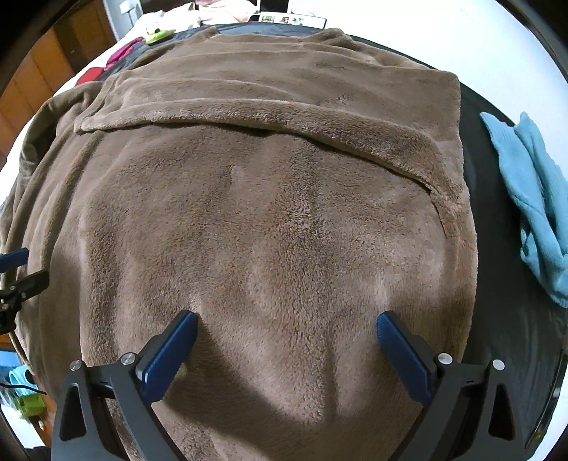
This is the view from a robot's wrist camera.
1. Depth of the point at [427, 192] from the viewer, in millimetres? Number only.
128
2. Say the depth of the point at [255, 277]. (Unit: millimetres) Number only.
110
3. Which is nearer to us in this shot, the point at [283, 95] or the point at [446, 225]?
point at [446, 225]
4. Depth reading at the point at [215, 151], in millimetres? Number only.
132
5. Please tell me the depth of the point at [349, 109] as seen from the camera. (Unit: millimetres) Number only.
144
